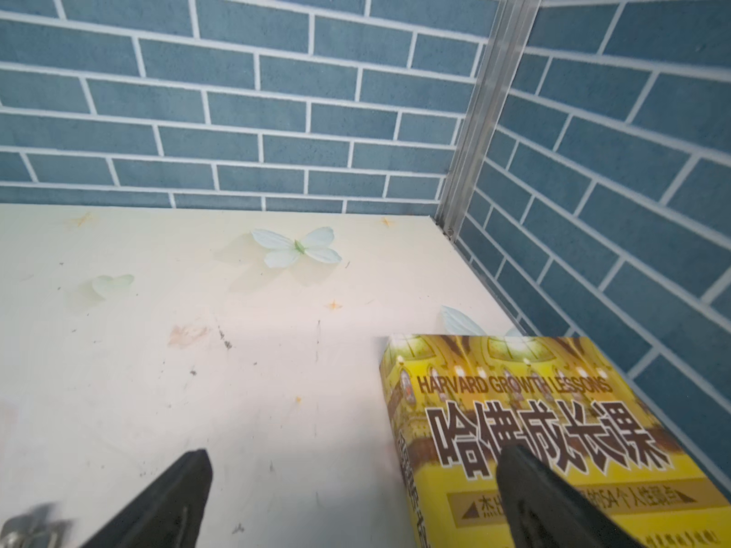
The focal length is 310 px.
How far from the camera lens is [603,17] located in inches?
12.33

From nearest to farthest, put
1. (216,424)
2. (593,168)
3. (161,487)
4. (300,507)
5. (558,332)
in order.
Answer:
1. (161,487)
2. (300,507)
3. (216,424)
4. (593,168)
5. (558,332)

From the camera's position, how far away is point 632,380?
0.926 ft

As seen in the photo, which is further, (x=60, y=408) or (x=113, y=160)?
(x=113, y=160)

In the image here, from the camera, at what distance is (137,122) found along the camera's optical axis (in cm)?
36.6

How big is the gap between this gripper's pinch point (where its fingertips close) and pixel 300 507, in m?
0.111

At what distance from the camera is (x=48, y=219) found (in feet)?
1.104

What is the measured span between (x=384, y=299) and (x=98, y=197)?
412 mm

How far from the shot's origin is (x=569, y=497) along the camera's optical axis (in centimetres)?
7.2

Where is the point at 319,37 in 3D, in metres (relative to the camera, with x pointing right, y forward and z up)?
(-0.055, 0.362, 0.255)

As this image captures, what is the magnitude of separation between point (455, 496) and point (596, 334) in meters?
0.244

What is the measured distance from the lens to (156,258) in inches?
12.55

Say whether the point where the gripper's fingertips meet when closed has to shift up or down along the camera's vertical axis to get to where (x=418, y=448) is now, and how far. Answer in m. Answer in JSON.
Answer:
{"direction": "down", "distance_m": 0.037}

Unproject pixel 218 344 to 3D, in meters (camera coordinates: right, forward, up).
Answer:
(-0.124, 0.248, -0.056)

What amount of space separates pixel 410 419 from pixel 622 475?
4.77 inches

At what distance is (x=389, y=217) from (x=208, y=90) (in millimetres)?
281

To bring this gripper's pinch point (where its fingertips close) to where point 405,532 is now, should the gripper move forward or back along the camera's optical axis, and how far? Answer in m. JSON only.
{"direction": "forward", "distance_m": 0.080}

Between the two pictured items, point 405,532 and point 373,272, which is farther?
point 373,272

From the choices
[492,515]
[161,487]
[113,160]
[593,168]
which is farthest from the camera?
[113,160]

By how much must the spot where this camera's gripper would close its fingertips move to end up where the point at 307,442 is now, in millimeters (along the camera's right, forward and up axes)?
(-33, 107, -52)

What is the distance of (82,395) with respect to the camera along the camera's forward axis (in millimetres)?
195

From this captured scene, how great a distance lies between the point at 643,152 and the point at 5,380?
1.684 feet

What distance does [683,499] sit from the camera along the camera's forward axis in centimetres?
17.6

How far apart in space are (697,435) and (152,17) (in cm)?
60.0

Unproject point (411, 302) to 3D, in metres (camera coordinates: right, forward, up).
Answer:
(0.049, 0.335, -0.030)

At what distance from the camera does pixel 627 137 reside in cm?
29.0

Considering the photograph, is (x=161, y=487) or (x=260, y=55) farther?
(x=260, y=55)
